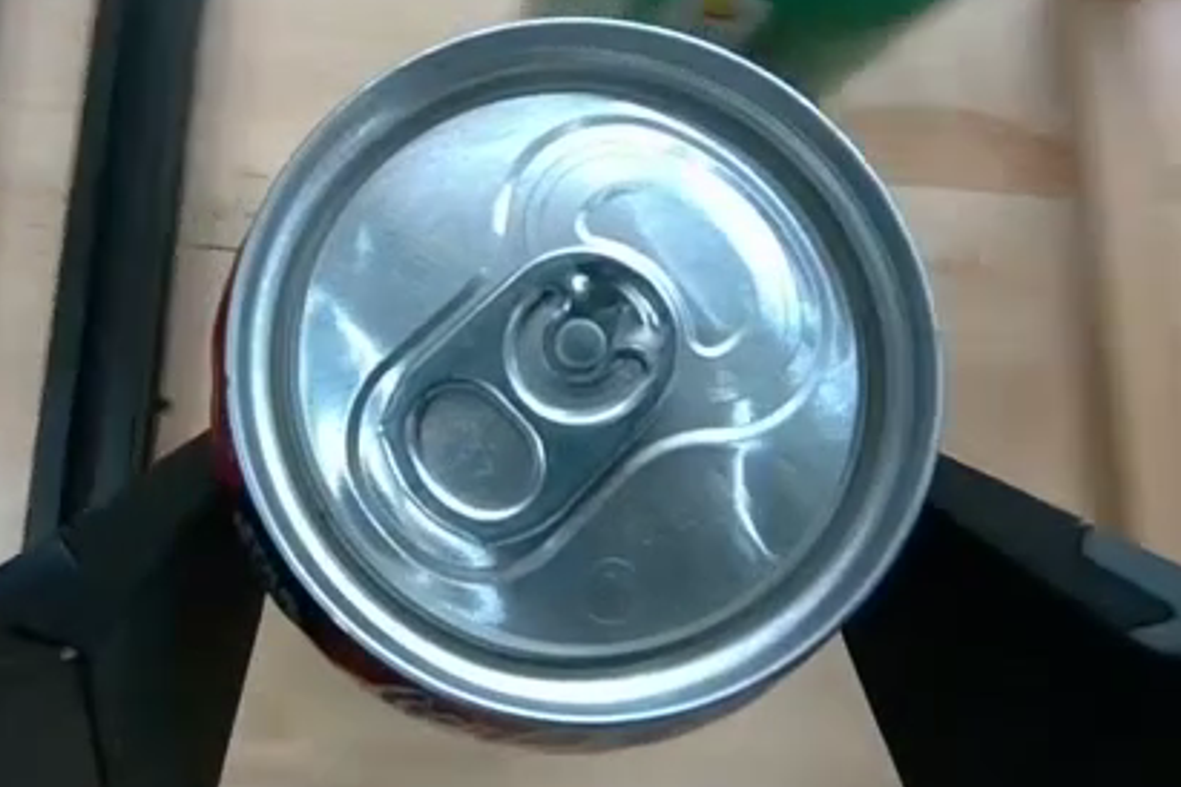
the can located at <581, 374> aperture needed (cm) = 6.1
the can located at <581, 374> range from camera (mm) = 80
